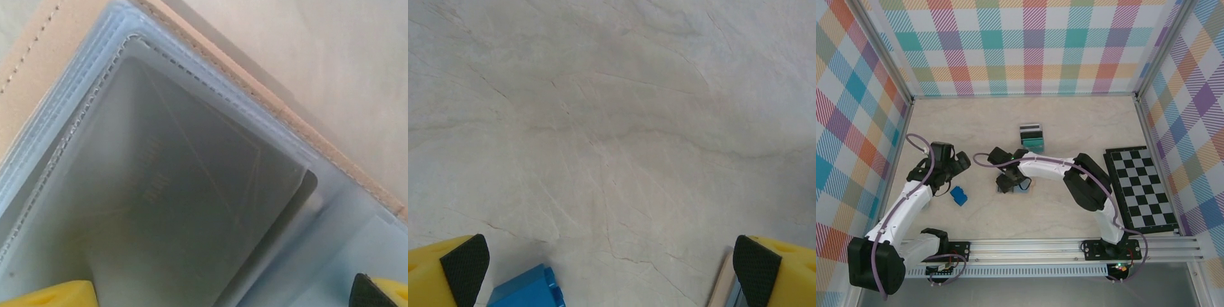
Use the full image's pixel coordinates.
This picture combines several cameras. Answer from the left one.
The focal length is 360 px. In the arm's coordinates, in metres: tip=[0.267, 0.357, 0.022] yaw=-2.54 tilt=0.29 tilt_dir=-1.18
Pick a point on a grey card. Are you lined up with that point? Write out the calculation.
Grey card: pixel (161, 218)
Where the gripper would land: (224, 288)
Error right in the picture ≈ -0.016 m
Error up in the picture ≈ 0.021 m
Picture right, in the arm's axes = (cos(yaw), sin(yaw)) = (cos(-2.54), sin(-2.54)) = (-0.824, -0.566)
Picture up, in the arm's axes = (-sin(yaw), cos(yaw)) = (0.566, -0.824)
Move = error right · picture right + error up · picture up = -0.016 · (-0.824, -0.566) + 0.021 · (0.566, -0.824) = (0.025, -0.008) m
New position = tip + move = (0.267, 0.357) + (0.025, -0.008) = (0.292, 0.349) m
Distance to move = √(0.025² + (-0.008)²) = 0.026 m
Lined up (within 0.02 m)? 0.026 ≥ 0.02, so no
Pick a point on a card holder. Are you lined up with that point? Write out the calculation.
Card holder: pixel (16, 99)
Where the gripper would land: (224, 288)
Error right in the picture ≈ -0.052 m
Error up in the picture ≈ 0.051 m
Picture right, in the arm's axes = (cos(yaw), sin(yaw)) = (cos(-2.54), sin(-2.54)) = (-0.824, -0.566)
Picture up, in the arm's axes = (-sin(yaw), cos(yaw)) = (0.566, -0.824)
Move = error right · picture right + error up · picture up = -0.052 · (-0.824, -0.566) + 0.051 · (0.566, -0.824) = (0.072, -0.013) m
New position = tip + move = (0.267, 0.357) + (0.072, -0.013) = (0.339, 0.344) m
Distance to move = √(0.072² + (-0.013)²) = 0.073 m
Lined up (within 0.02 m)? 0.073 ≥ 0.02, so no
